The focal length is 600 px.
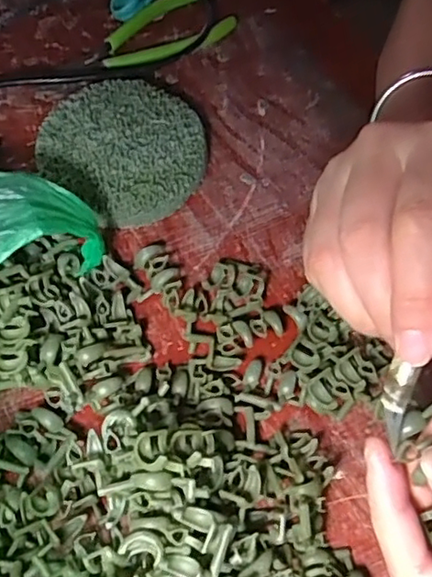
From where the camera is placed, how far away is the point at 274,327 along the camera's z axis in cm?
32.8

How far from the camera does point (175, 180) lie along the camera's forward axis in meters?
0.365

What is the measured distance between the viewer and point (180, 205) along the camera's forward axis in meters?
0.372

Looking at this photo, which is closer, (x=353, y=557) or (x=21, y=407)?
(x=353, y=557)

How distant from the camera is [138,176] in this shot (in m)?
0.360

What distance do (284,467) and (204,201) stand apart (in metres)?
0.171

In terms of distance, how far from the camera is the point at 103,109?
383 millimetres

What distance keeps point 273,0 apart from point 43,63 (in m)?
0.185

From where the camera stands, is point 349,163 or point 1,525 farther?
point 1,525

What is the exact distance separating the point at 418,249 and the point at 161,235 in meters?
0.201

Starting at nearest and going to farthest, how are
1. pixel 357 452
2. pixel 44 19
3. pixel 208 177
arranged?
pixel 357 452 → pixel 208 177 → pixel 44 19

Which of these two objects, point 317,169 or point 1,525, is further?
point 317,169

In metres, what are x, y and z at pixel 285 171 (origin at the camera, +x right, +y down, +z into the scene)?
(0.045, -0.076, 0.391)

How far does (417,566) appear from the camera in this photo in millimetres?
217

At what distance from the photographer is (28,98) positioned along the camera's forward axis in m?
0.419

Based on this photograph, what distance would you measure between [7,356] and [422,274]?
0.636 ft

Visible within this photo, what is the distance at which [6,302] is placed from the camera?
0.296m

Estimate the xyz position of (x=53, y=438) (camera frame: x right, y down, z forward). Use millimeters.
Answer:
(-80, 73, 295)

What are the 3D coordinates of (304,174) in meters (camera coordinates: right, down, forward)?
(0.057, -0.074, 0.390)

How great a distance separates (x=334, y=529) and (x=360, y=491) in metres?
0.023

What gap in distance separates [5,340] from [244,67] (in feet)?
0.870

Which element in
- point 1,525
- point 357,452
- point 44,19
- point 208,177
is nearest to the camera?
point 1,525

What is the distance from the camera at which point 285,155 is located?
15.66 inches
